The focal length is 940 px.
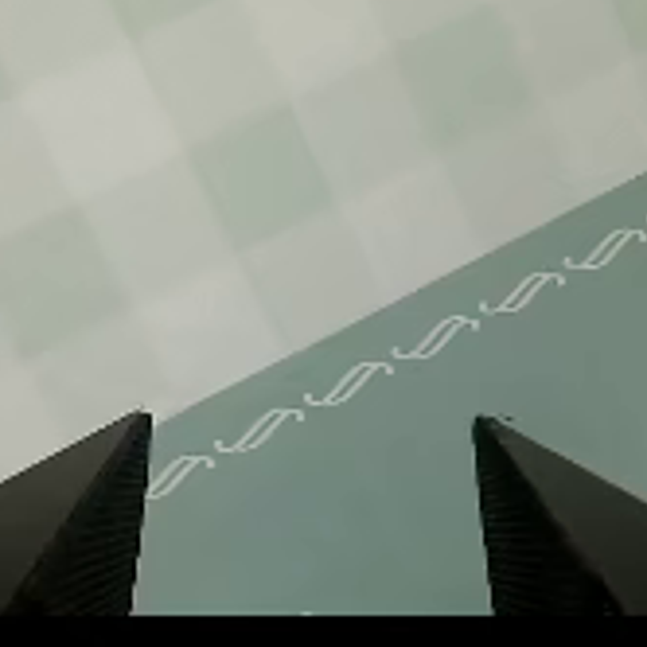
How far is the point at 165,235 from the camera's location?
30.8cm

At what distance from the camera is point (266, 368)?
31.9cm

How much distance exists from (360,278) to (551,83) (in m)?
0.095

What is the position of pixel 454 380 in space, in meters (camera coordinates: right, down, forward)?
(0.046, 0.020, 0.331)

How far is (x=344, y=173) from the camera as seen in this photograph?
1.035 feet

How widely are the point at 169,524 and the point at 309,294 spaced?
0.092 meters

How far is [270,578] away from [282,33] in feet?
0.610

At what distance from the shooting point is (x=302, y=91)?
0.310 m

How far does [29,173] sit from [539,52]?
176 millimetres

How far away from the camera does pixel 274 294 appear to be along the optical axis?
1.039 feet

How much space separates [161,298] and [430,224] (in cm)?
9.5

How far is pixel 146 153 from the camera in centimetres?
30.4

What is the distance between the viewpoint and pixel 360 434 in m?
0.328

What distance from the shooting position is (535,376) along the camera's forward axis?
336mm

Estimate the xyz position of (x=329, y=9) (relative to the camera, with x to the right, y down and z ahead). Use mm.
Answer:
(2, -104, 308)

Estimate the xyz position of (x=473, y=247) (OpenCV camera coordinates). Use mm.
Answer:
(52, -27, 326)

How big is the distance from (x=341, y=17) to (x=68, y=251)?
0.118 meters

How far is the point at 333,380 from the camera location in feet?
1.062
